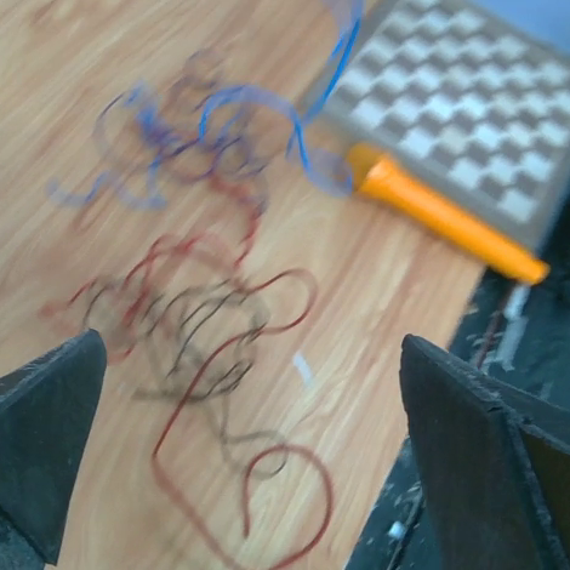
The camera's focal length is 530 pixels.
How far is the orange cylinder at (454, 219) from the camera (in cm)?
54.6
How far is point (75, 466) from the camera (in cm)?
12.8
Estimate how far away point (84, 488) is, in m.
0.416
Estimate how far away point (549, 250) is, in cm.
55.8
